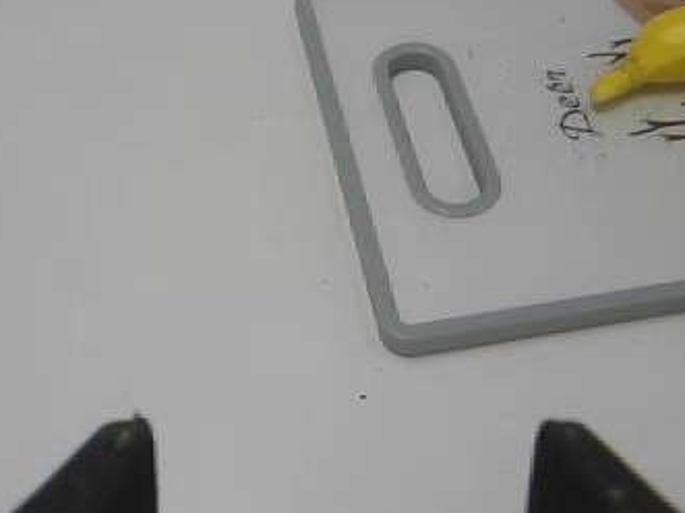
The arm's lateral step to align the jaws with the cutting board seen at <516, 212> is eight centimetres to the right.
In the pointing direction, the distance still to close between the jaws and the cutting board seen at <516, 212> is thirty-one centimetres.
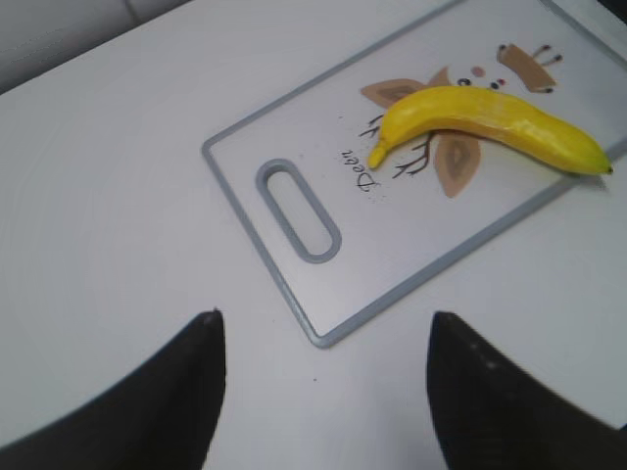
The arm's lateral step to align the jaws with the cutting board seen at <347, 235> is two centimetres to the right.
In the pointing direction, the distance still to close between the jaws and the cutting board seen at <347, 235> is twenty-seven centimetres.
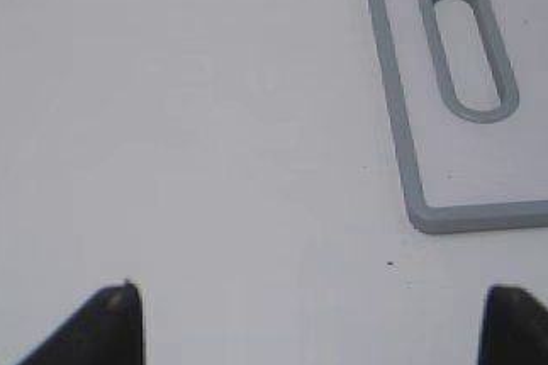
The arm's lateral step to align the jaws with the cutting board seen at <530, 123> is twelve centimetres to the right.
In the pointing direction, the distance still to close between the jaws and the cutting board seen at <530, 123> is thirty centimetres.
